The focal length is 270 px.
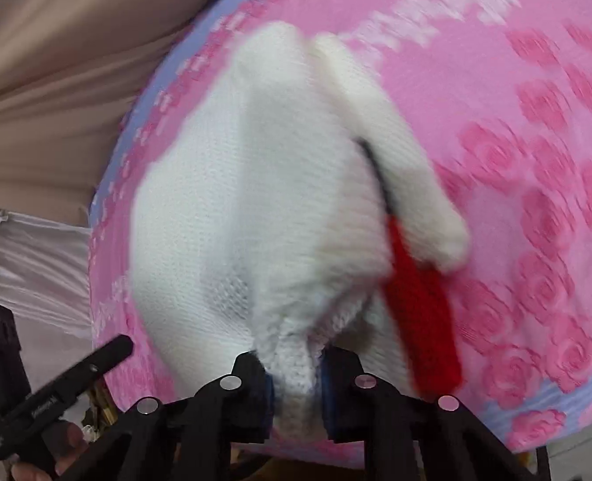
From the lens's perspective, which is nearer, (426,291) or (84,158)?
(426,291)

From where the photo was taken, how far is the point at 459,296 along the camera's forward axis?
114 millimetres

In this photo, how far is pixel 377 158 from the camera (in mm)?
127

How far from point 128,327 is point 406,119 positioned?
514 mm

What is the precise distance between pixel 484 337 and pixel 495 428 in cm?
5.1

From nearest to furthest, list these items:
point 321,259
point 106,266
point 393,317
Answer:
point 321,259
point 393,317
point 106,266

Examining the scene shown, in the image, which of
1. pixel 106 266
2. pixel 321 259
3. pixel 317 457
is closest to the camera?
pixel 321 259

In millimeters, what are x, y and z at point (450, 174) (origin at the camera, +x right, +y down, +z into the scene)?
(81, -36, 124)

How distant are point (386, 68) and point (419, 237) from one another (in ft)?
0.415

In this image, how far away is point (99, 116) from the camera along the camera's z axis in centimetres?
62.1

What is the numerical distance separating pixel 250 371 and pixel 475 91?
7.22 inches

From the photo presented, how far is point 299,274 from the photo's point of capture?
0.299 ft

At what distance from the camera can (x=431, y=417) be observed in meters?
0.060

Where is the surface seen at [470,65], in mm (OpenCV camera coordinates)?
(108, -113, 116)

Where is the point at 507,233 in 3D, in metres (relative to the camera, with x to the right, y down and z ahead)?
(0.102, -0.006, 0.102)

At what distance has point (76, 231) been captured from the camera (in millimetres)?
780

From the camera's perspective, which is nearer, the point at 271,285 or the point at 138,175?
the point at 271,285

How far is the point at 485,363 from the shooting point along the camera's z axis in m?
0.098

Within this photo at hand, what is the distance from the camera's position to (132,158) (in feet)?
1.669

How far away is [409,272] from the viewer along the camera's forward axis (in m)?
0.115

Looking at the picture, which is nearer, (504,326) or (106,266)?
(504,326)

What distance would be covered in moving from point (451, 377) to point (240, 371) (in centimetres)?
9.7

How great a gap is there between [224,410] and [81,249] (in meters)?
1.062
